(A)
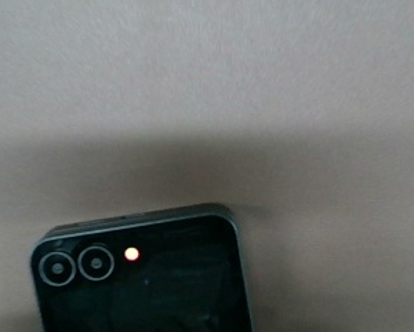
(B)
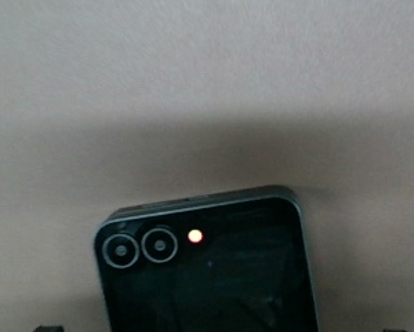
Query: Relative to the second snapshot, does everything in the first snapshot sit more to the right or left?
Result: left
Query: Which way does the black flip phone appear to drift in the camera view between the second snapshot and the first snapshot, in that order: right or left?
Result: left
